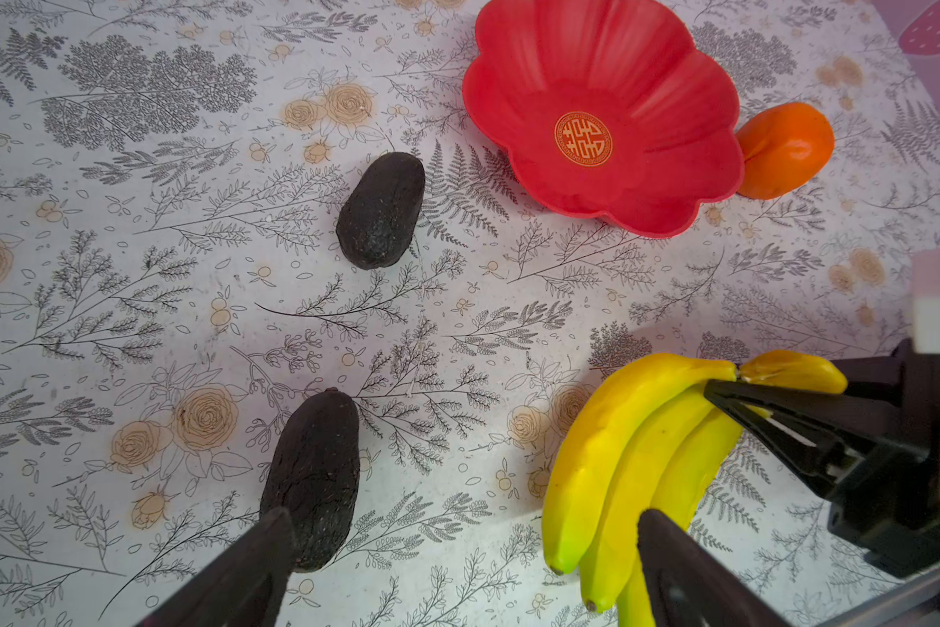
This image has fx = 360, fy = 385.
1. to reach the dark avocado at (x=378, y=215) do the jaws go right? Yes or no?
No.
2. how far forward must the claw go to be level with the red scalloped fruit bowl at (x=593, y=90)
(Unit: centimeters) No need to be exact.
34 centimeters in the pointing direction.
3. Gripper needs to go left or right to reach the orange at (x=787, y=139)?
Right!
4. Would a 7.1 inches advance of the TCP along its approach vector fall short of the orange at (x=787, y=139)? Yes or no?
Yes.
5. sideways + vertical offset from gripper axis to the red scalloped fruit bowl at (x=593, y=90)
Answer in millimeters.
Move 123 millimeters right and 118 millimeters up.
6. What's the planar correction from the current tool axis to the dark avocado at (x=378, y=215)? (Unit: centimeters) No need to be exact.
You'd move 6 centimeters left and 4 centimeters up.
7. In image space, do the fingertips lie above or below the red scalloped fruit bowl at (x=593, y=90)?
In the picture, the fingertips are below the red scalloped fruit bowl at (x=593, y=90).
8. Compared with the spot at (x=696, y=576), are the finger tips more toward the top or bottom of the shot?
The finger tips are nearer the top of the shot than the spot at (x=696, y=576).
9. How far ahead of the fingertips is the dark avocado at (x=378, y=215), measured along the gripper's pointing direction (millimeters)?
175 millimeters more.
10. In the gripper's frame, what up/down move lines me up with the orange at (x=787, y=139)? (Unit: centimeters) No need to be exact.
Go 8 centimeters up.
